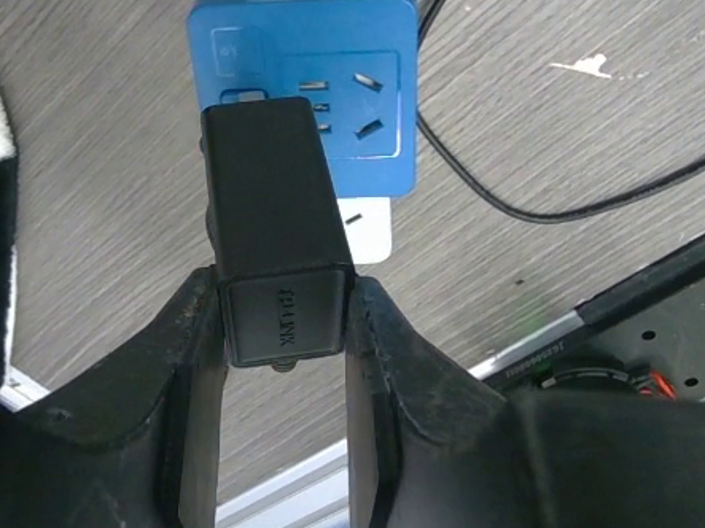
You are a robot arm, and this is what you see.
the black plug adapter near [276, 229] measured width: 2.4 cm.
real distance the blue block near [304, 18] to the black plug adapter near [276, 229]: 6.6 cm.
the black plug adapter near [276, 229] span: 5.6 cm.
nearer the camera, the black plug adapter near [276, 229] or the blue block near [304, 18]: The black plug adapter.
